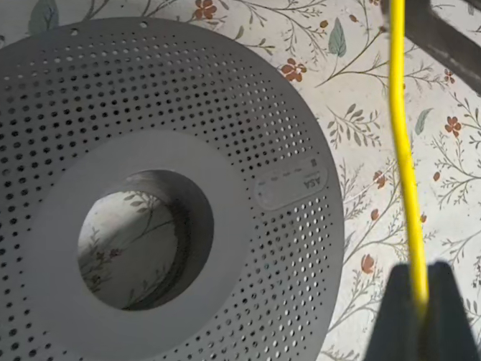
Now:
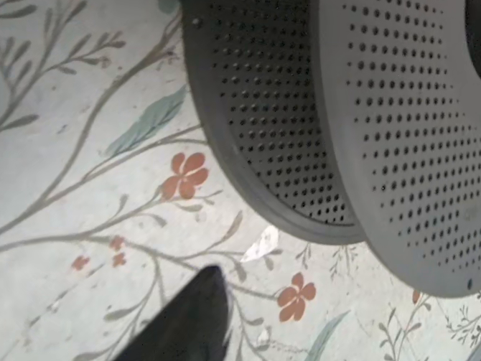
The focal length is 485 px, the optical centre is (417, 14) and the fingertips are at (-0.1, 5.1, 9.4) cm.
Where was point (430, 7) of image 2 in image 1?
[0, 306]
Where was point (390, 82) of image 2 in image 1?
out of view
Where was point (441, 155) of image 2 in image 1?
out of view
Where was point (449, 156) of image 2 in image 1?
out of view
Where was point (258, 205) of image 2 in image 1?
out of view
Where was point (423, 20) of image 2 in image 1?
out of view
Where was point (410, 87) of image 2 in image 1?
out of view
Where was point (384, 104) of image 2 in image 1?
out of view
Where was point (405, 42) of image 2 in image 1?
out of view
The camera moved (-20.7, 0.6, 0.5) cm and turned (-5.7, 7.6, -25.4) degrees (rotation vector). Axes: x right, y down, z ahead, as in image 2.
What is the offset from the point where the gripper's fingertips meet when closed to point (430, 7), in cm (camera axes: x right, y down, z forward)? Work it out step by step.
Match in image 1: (0, 306)
Lens distortion: small
With the camera's turn undone = (0, 306) rotated by (5.7, -7.6, 25.4) degrees = (-197, 44)
Shift in x = -197 - 430 = -627 px
Pixels from centre = -197 - 417 = -614 px
Depth = (focal length · move right - pixels from centre · move ahead) / shift = (485 · (-20.7) - (-614) · 0.5) / (-627) = (-10039.5 - (-307)) / (-627) = -9732.5 / (-627) = 15.5 cm
Right of the camera = (x - centre x) · depth / focal length = (430 - 417) · 15.5 / 485 = 0.4 cm
Down from the camera = (y - centre y) · depth / focal length = (7 - 14) · 15.5 / 485 = -0.2 cm
Offset = (right, down, depth) - fingertips = (0.4, -0.2, 15.5) - (-0.1, 5.1, 9.4) = (0.5, -5.3, 6.1) cm
Would the fingertips close on that exact spot? no
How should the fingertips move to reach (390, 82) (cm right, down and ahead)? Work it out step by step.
Match in image 1: out of view, so can't triangulate
Estimated depth ≈ 14.1 cm
Right of the camera = (x - centre x) · depth / focal length = (390 - 417) · 14.1 / 485 = -0.8 cm
Down from the camera = (y - centre y) · depth / focal length = (82 - 14) · 14.1 / 485 = 2.0 cm
Offset = (right, down, depth) - fingertips = (-0.8, 2.0, 14.1) - (-0.1, 5.1, 9.4) = (-0.7, -3.1, 4.7) cm
Would the fingertips close on that exact spot? no
